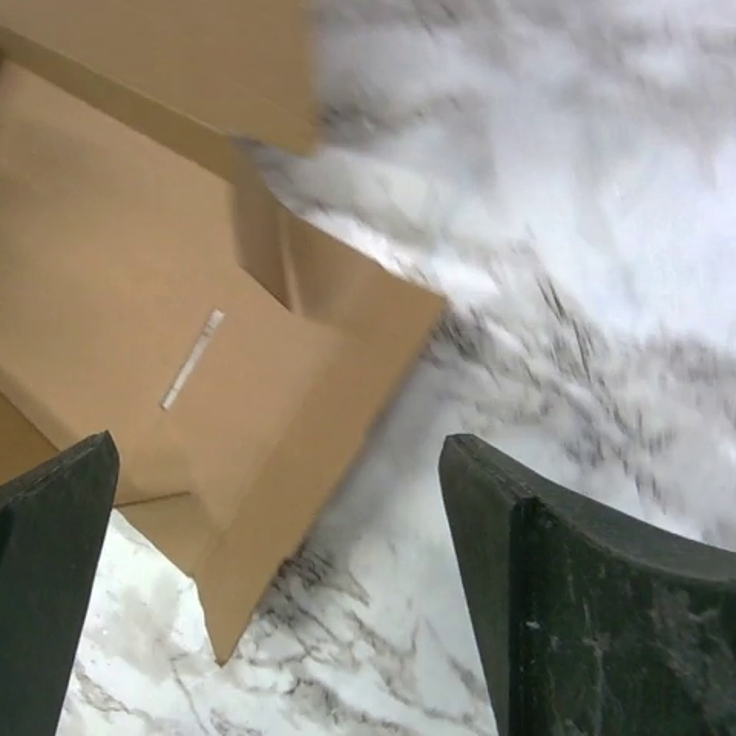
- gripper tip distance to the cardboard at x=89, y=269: 25 cm
